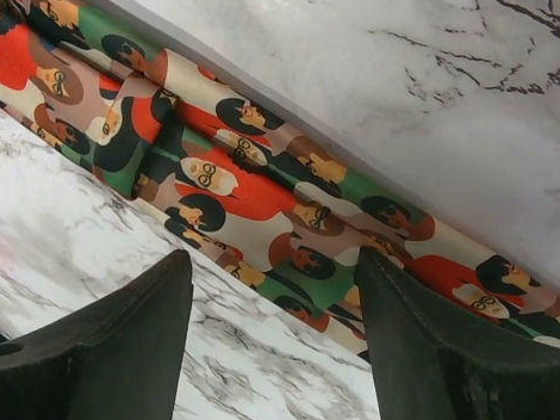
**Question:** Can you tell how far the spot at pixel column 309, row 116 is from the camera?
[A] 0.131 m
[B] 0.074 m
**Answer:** [A] 0.131 m

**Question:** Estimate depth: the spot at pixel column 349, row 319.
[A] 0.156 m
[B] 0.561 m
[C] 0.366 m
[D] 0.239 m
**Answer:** [A] 0.156 m

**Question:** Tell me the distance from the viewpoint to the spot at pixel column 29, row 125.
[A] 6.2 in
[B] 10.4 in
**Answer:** [A] 6.2 in

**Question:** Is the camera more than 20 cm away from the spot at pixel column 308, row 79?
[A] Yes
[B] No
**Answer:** [B] No

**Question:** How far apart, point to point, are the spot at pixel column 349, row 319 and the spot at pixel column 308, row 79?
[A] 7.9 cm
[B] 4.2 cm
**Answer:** [A] 7.9 cm

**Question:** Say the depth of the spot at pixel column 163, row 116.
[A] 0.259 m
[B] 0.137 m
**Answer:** [B] 0.137 m

